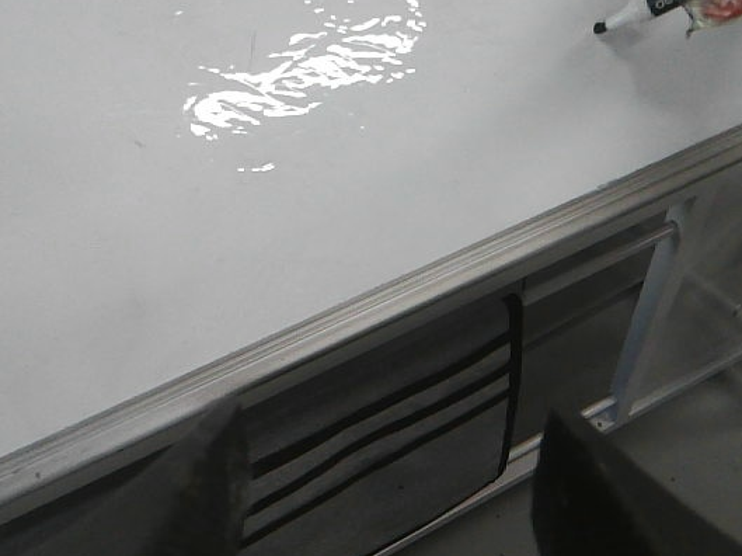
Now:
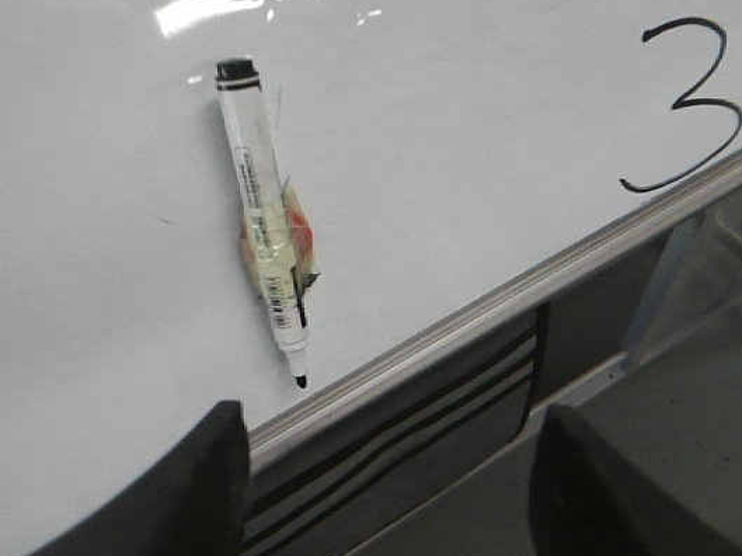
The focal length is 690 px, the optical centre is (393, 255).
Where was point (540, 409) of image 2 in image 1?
[522, 451]
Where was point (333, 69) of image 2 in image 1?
[303, 21]
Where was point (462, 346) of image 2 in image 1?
[417, 307]
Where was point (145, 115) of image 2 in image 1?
[126, 40]
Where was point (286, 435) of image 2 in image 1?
[237, 374]
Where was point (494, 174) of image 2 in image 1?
[453, 141]
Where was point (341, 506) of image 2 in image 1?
[306, 512]
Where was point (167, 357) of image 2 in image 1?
[127, 276]
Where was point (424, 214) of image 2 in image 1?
[384, 170]
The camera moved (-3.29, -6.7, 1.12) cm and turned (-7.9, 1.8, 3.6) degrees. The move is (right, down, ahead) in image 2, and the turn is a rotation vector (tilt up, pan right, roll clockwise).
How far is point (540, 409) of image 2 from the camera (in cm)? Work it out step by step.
Same point in image 1: (522, 451)
Lens distortion: small
With the camera's turn undone = (522, 451) rotated by (7.9, -1.8, -3.6) degrees = (505, 343)
Shift in y = 343 - 409 = -66 px
Pixels from centre = 343 - 255 = 88 px
Depth = (focal length · move down - pixels from centre · move ahead) / shift = (690 · (-6.7) - 88 · 1.12) / (-66) = (-4623 - 98.56) / (-66) = -4721.56 / (-66) = 71.5 cm
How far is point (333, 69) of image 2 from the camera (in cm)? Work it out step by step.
Same point in image 1: (303, 21)
Lens distortion: small
With the camera's turn undone = (303, 21) rotated by (7.9, -1.8, -3.6) degrees = (256, -85)
Shift in y = -85 - 69 = -154 px
Pixels from centre = -85 - 255 = -340 px
Depth = (focal length · move down - pixels from centre · move ahead) / shift = (690 · (-6.7) - (-340) · 1.12) / (-154) = (-4623 - (-380.8)) / (-154) = -4242.2 / (-154) = 27.5 cm
